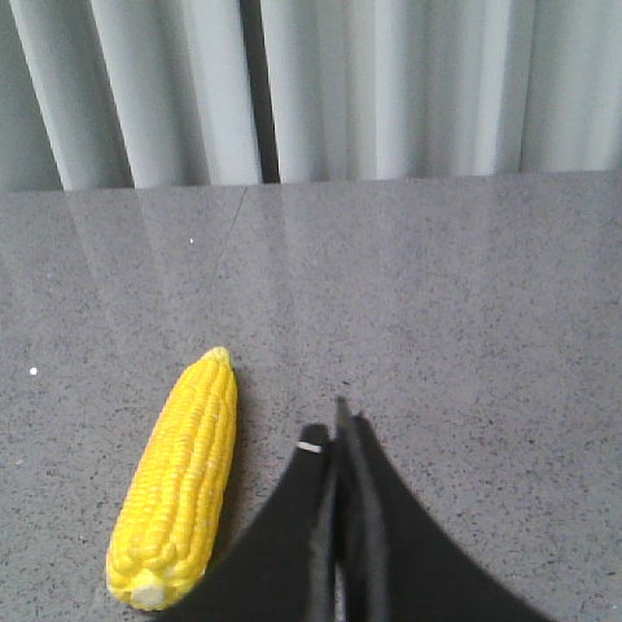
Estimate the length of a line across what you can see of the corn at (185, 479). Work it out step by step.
Actual span ≈ 4.5 cm
Opposite edges: (140, 462), (221, 493)
Span in the image = √((221 - 140)² + (493 - 462)²) = 87 px
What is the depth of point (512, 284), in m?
0.535
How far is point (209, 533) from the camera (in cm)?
31.0
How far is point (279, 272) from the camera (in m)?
0.575
